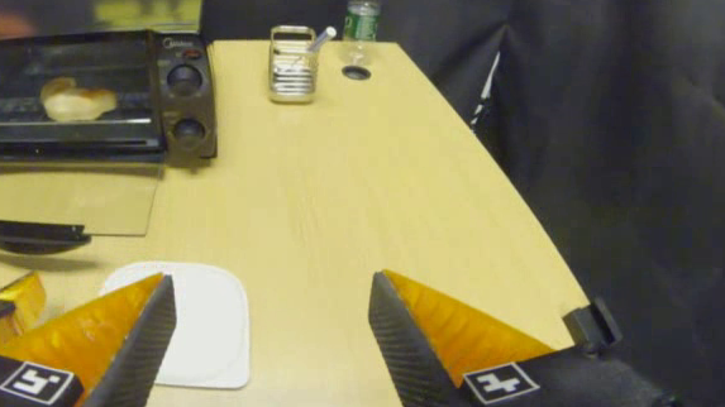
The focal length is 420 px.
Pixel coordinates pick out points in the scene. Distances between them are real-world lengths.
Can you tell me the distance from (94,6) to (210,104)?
8.29 inches

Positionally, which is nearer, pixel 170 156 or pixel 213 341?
pixel 213 341

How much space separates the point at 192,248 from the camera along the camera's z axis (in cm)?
39.0

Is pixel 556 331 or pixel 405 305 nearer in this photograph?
pixel 405 305

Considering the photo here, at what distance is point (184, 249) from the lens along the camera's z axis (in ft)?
1.267

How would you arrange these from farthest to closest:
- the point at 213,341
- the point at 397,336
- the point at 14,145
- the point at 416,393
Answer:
the point at 14,145 → the point at 213,341 → the point at 397,336 → the point at 416,393

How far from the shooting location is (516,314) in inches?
15.74

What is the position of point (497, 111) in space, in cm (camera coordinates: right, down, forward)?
(43.6, -30.1, 120.2)

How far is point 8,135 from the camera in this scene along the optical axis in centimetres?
35.9

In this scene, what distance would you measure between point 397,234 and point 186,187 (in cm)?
25.2

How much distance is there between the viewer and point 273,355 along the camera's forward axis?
329 millimetres

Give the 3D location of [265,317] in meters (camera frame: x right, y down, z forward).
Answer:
(-0.083, 0.122, 0.354)

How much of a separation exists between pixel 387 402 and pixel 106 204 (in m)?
0.379

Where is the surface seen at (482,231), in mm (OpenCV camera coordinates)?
(146, 43, 479)

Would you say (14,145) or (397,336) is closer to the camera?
(397,336)

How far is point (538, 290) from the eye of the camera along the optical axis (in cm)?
42.7

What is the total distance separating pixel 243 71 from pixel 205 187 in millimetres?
320

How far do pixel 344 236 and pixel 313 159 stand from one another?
0.141 meters

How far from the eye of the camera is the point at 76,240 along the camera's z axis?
0.302 meters

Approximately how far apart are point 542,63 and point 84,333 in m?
1.162

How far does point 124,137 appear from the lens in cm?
42.7

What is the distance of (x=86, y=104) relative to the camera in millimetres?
379

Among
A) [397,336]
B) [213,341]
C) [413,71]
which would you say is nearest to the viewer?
[397,336]
